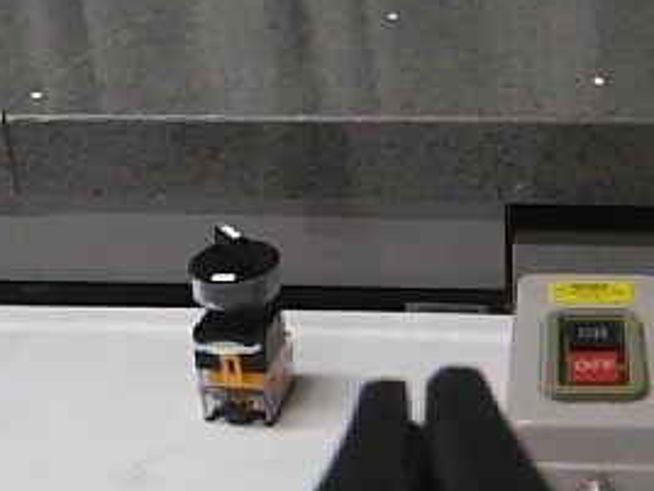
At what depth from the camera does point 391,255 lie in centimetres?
55.1

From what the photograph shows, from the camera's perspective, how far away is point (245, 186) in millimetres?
531

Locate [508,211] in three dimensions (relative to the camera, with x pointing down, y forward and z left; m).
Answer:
(-0.015, 0.539, -0.082)

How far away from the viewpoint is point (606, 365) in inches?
15.75

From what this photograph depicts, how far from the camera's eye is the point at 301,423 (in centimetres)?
47.9

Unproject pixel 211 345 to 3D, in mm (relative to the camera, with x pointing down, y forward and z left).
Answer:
(37, 464, 43)

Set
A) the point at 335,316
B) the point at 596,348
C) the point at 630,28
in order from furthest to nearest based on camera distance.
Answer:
1. the point at 630,28
2. the point at 335,316
3. the point at 596,348

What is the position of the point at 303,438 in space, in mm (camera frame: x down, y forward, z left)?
(73, 471, 8)

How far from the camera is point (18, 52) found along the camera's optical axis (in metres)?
0.632

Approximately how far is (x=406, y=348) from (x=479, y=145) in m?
0.093

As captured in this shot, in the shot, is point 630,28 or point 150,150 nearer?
point 150,150

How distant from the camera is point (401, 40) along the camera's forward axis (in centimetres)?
61.3

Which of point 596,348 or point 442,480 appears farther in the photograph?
point 596,348

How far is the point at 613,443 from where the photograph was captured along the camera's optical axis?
0.378 m

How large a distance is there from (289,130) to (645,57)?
0.176 meters

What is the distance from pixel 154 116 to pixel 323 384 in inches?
5.41

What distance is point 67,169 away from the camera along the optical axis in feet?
1.788

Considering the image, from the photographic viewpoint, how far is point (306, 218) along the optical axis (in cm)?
54.9

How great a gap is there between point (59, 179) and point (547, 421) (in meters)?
0.265

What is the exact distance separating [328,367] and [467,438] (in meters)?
0.417

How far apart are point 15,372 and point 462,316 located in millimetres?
194

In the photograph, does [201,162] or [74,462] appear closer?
[74,462]

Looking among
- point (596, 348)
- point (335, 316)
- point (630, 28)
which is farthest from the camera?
point (630, 28)
